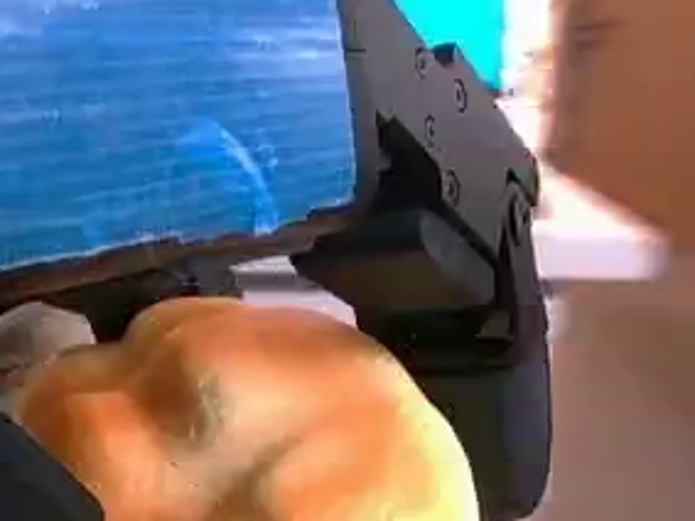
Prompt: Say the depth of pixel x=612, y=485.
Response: ~222 cm.

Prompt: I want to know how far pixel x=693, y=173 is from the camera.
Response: ~368 cm.

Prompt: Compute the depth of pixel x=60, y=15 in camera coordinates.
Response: ~7 cm.

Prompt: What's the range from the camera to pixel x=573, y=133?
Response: ~386 cm.

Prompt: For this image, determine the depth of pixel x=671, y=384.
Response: ~289 cm.

